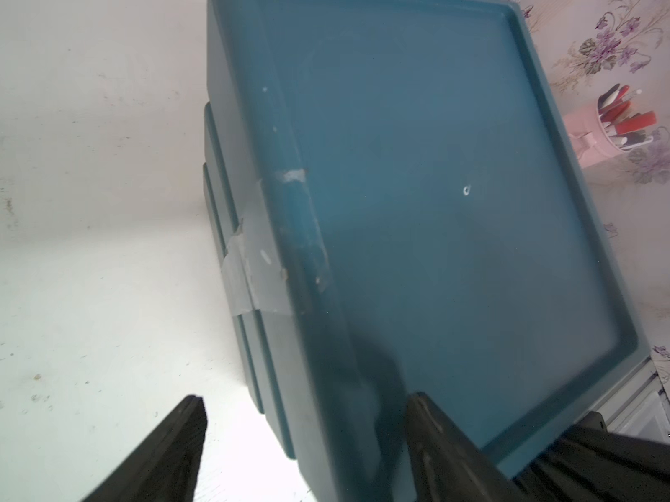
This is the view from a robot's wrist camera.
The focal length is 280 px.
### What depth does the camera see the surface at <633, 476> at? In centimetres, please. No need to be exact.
Around 13 centimetres.

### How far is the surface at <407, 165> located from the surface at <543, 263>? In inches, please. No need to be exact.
Around 4 inches.

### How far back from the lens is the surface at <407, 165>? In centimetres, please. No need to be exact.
Around 13 centimetres.

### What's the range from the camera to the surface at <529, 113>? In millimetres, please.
Around 178 millimetres.

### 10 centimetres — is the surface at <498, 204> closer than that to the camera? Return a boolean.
False

